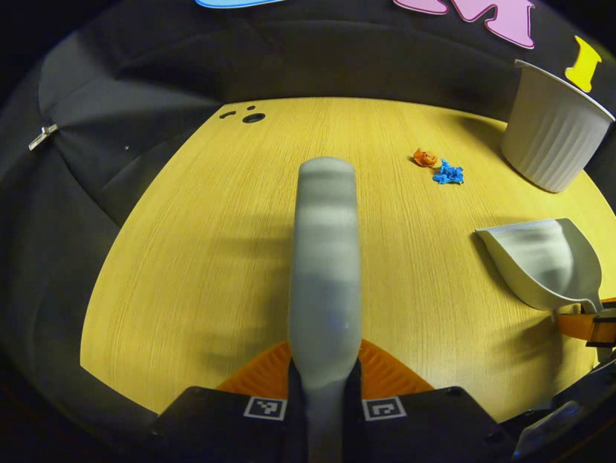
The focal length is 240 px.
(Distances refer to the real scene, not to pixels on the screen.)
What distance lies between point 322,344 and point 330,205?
0.082 metres

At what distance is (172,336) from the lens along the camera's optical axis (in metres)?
0.198

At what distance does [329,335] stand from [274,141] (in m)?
0.397

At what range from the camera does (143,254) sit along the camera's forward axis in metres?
0.268

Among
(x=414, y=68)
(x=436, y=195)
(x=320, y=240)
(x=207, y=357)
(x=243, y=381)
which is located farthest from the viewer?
(x=414, y=68)

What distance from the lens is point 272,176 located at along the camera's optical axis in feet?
1.123

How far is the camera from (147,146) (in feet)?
1.766

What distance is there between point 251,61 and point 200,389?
0.648m

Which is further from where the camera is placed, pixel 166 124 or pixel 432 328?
pixel 166 124

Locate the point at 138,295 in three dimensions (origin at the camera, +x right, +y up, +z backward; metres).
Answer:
(-0.211, -0.088, -0.230)

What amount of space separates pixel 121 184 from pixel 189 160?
1.067 ft

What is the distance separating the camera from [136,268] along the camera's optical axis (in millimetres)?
254

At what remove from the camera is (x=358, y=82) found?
0.475 meters

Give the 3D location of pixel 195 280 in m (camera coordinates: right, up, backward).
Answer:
(-0.126, -0.061, -0.241)

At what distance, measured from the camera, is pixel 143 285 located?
9.38 inches

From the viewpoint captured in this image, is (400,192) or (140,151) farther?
(140,151)

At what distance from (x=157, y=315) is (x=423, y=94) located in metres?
0.731

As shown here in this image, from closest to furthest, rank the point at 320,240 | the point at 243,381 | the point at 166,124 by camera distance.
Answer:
the point at 243,381 < the point at 320,240 < the point at 166,124

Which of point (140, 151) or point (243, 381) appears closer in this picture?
point (243, 381)

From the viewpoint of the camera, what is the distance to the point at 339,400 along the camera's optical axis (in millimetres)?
83

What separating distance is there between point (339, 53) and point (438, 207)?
447mm

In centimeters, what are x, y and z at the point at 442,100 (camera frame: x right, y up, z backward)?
(34.7, 39.1, -46.1)

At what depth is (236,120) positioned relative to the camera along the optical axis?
489 millimetres
